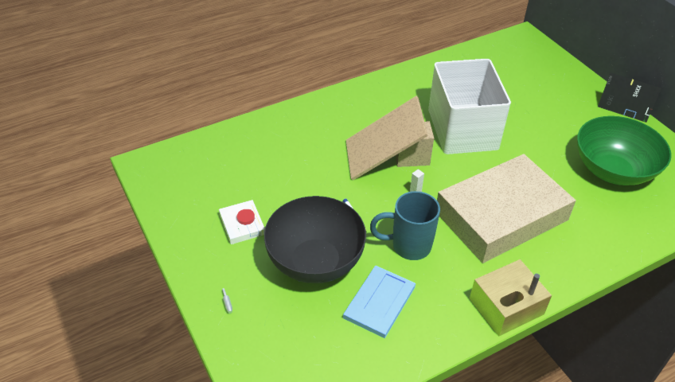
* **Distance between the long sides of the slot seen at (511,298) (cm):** 2
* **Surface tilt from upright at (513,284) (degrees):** 90
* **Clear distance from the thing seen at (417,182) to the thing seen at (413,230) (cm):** 8
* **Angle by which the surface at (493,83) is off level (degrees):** 90
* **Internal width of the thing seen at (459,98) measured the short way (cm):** 11
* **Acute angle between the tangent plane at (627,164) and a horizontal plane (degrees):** 2
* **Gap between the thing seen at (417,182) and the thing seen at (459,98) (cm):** 12
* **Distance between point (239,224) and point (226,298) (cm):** 15
